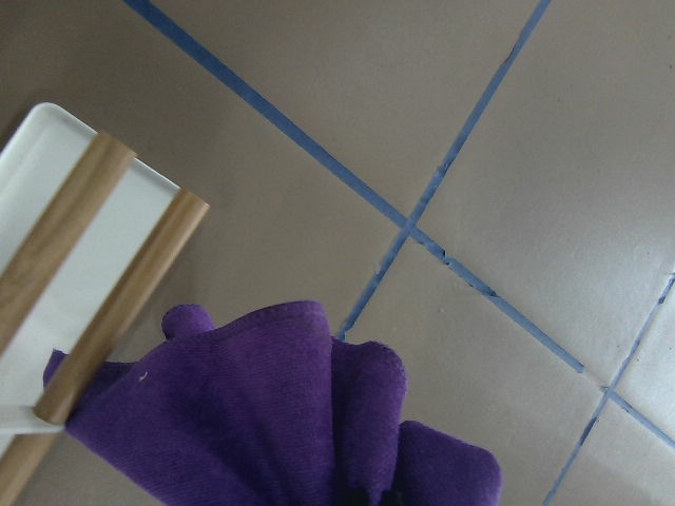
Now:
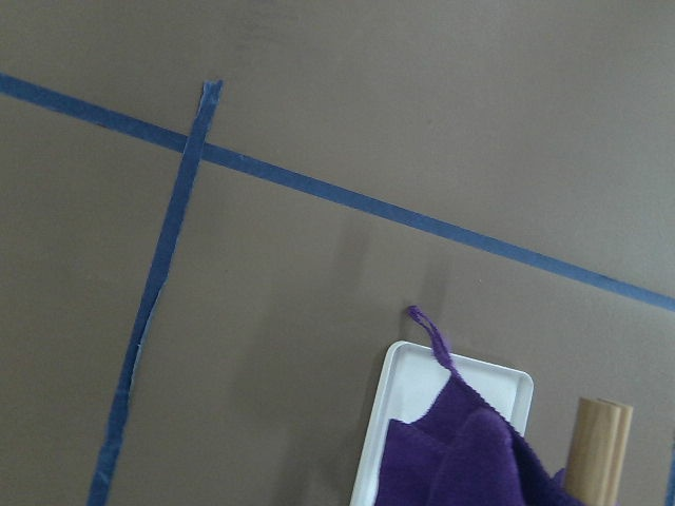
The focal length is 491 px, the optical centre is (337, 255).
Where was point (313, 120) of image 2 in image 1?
out of view
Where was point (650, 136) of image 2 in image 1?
[417, 43]
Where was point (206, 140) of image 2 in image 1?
out of view
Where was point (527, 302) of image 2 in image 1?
[224, 137]
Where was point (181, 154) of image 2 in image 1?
out of view
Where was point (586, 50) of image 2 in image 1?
out of view
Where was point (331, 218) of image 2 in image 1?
out of view
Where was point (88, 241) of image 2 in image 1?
out of view
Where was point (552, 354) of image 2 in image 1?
[233, 199]
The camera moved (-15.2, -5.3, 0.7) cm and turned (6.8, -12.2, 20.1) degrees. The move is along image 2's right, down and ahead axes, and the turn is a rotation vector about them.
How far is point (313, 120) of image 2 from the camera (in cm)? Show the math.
In image 1: out of view, so can't triangulate
Depth by eye ~ 29.4 cm
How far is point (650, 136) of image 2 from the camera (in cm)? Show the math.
In image 1: (417, 43)
Lens distortion: small
Without the rotation = (417, 43) rotated by (-6.8, 12.2, -20.1) degrees = (452, 69)
Disparity in x = 452 - 650 = -198 px
Pixels from centre = 452 - 337 = 115 px
Depth = (focal length * move right - pixels from centre * move ahead) / disparity = (491 * (-15.2) - 115 * 0.7) / (-198) = (-7463.2 - 80.5) / (-198) = -7543.7 / (-198) = 38.1 cm
